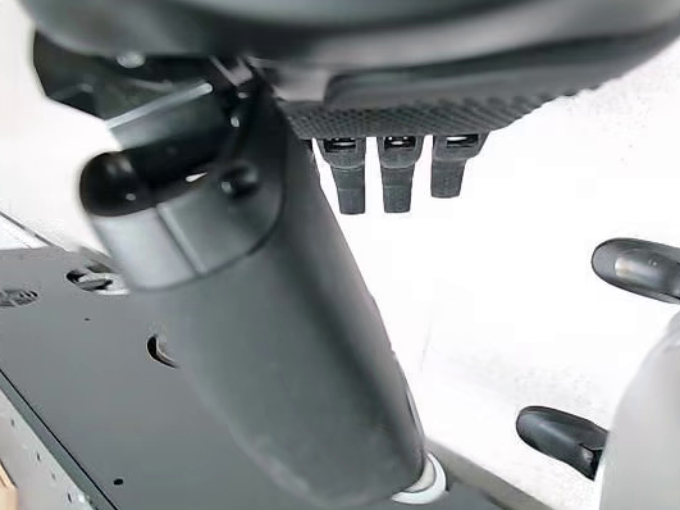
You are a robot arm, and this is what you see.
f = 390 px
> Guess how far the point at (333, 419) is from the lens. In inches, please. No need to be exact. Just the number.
3
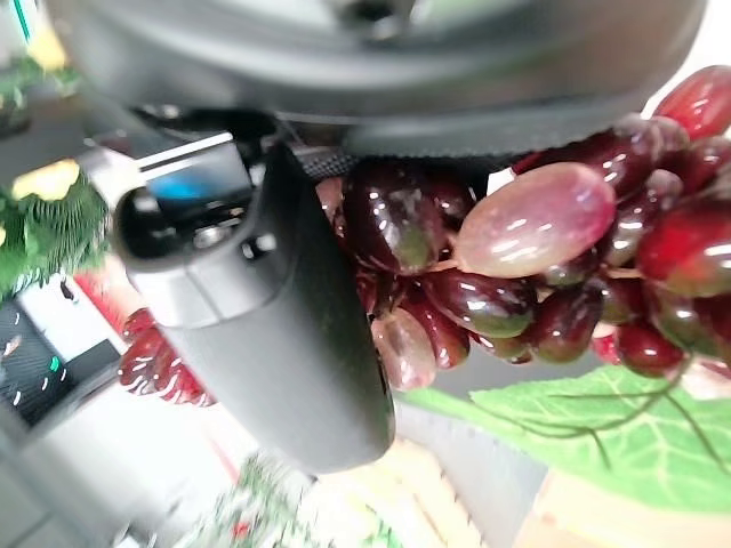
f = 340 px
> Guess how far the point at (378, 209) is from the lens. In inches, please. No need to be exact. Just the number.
3
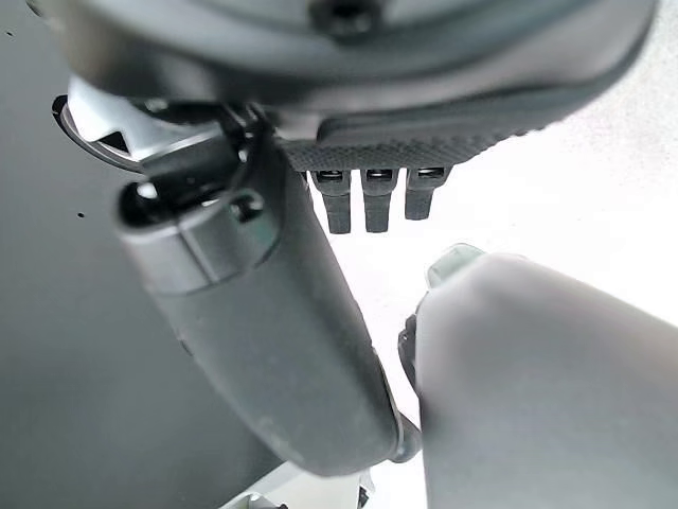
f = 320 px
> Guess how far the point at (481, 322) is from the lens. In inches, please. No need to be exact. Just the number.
6
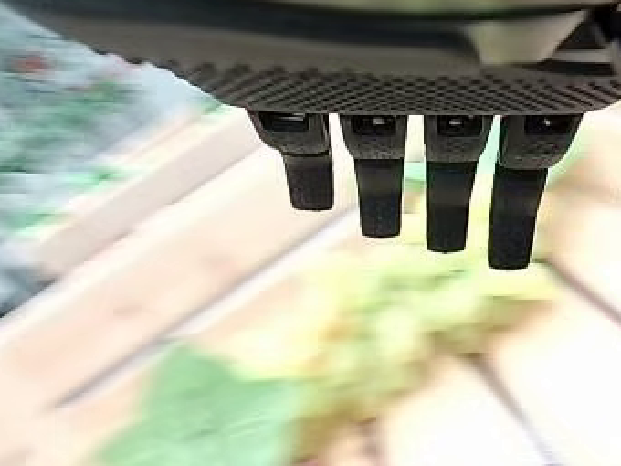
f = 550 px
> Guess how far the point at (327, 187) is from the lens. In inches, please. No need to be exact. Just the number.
6
